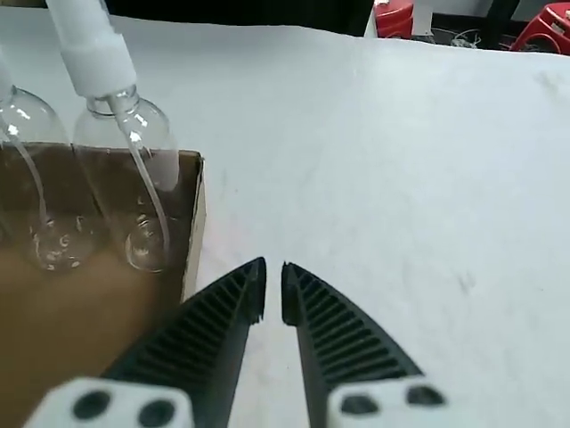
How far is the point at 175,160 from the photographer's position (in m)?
0.19

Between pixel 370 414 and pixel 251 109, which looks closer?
pixel 370 414

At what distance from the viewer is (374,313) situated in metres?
0.23

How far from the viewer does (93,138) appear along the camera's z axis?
169mm

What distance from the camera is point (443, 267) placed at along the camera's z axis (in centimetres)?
24.8

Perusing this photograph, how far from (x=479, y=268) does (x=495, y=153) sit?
116mm

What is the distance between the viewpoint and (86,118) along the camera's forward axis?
0.547ft

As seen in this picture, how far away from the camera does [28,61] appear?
0.36 meters

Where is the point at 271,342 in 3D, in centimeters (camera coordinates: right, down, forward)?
(-0.5, 7.0, 21.1)

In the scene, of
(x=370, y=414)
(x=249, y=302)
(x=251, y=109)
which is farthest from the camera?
(x=251, y=109)

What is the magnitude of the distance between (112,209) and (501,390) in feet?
0.71

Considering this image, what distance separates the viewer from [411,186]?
0.29 m

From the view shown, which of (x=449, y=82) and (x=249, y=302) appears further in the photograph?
(x=449, y=82)

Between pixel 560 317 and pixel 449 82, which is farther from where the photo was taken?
pixel 449 82

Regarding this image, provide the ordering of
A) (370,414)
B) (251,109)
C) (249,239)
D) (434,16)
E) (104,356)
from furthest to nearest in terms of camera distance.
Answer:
(434,16), (251,109), (249,239), (104,356), (370,414)

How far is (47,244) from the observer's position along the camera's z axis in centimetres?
23.0

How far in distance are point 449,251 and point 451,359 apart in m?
0.07

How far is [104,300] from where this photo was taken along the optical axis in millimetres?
220

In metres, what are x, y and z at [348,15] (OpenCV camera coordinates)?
(0.086, -0.241, 0.507)

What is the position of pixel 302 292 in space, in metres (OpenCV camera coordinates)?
(0.007, 0.025, 0.119)

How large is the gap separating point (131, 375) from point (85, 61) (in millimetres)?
112

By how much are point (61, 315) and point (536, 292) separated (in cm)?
26.9

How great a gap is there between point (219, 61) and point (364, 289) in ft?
0.83
